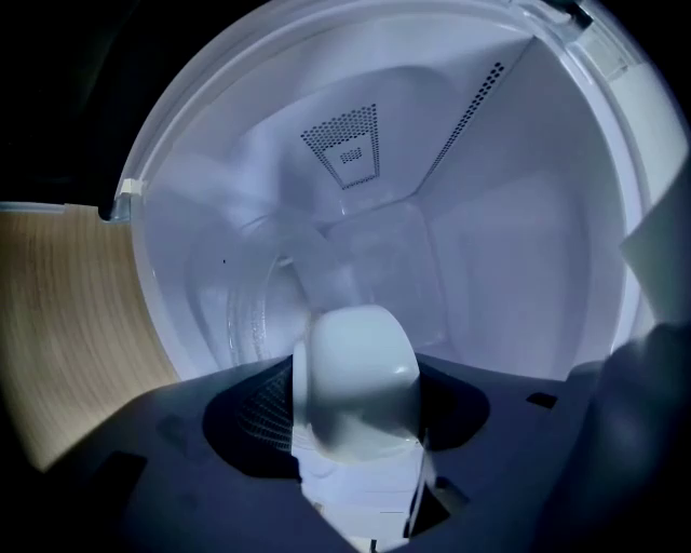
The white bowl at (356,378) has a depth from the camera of 0.066 m.
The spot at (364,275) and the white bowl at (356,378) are 0.229 m apart.
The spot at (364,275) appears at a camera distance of 0.289 m.
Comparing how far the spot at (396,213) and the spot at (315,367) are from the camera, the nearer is the spot at (315,367).
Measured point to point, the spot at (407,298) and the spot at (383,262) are 0.078 m apart.
